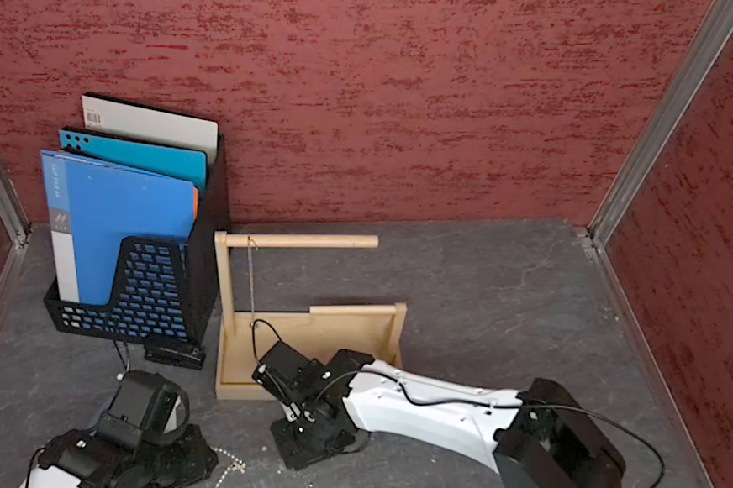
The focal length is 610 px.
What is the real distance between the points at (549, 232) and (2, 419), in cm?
107.5
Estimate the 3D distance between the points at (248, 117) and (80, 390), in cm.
54.5
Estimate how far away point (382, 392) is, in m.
0.617
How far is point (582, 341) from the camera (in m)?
1.071
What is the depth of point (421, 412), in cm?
57.3
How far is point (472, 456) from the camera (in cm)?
55.1
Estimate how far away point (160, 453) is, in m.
0.694
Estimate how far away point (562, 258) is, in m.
1.201
